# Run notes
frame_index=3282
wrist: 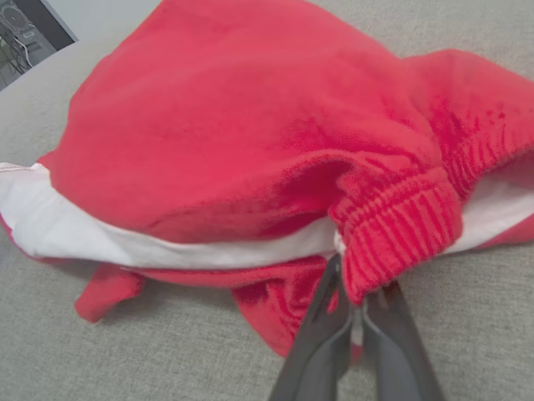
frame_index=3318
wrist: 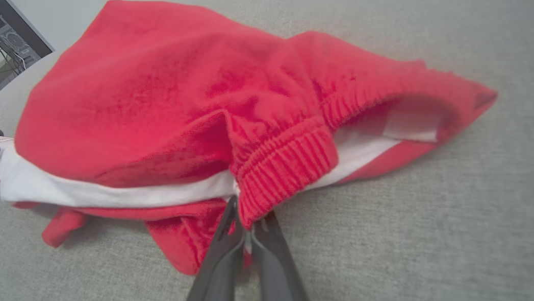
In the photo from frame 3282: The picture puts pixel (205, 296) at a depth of 161 millimetres.
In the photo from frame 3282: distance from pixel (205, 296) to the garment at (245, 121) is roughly 80 millimetres
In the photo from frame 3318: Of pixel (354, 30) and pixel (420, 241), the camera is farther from pixel (354, 30).
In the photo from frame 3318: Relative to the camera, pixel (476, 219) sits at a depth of 94 millimetres.
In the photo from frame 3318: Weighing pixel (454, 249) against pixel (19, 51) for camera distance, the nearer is pixel (454, 249).
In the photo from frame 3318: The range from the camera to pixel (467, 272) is 86 millimetres.
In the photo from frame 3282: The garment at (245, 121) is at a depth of 112 millimetres.
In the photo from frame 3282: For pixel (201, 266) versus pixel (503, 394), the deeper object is pixel (201, 266).
